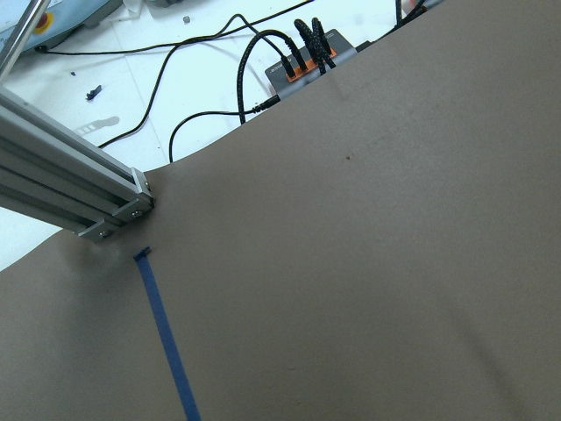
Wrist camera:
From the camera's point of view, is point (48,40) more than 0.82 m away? No.
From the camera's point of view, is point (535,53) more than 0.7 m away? No.
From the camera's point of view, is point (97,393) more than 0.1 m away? Yes.
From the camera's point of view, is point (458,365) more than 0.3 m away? No.
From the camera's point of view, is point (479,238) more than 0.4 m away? No.
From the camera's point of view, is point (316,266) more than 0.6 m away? No.
